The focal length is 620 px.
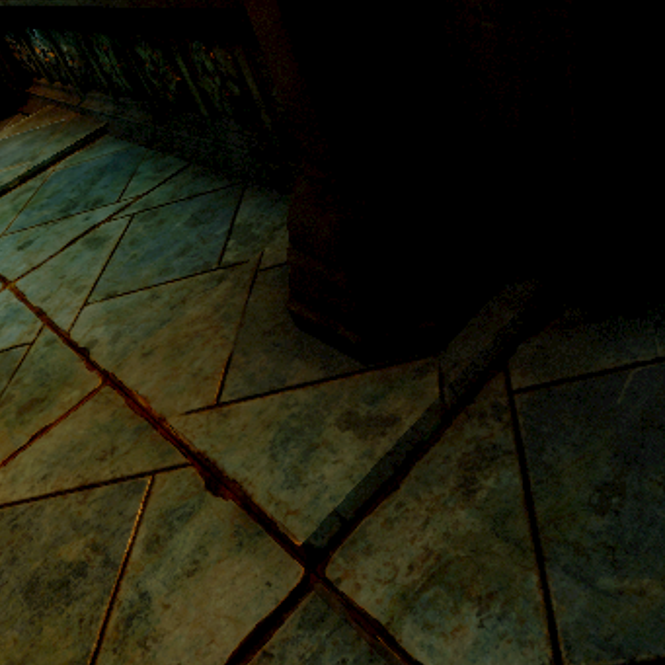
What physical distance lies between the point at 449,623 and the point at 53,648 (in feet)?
2.54

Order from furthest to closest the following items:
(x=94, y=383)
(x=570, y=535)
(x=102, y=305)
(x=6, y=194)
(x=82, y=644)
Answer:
(x=6, y=194)
(x=102, y=305)
(x=94, y=383)
(x=82, y=644)
(x=570, y=535)

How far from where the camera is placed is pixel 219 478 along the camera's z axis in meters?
1.40

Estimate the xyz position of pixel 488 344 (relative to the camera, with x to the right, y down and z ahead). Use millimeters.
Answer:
(358, 26, 1396)

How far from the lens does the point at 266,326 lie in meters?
1.69

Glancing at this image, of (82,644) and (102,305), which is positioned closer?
(82,644)

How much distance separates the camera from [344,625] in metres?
1.13

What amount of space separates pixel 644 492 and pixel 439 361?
49cm

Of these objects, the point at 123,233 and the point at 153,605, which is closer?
the point at 153,605

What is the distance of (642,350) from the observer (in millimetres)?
1299

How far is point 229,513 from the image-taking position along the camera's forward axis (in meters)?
1.35

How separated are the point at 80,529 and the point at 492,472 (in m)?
0.92

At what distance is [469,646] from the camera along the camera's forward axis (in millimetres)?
1010

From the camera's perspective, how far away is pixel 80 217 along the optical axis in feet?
8.78

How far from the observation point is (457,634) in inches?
40.5

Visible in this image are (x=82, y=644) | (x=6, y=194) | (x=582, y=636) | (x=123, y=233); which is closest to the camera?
(x=582, y=636)

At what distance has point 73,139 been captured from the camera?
10.9 feet

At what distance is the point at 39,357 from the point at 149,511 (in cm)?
83

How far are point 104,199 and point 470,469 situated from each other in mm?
2126

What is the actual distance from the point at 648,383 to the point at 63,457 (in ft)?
4.60

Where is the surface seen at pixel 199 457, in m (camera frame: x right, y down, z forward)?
(-0.30, 0.28, 1.45)

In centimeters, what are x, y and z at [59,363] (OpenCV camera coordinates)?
(-82, 9, 195)

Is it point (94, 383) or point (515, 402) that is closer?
point (515, 402)
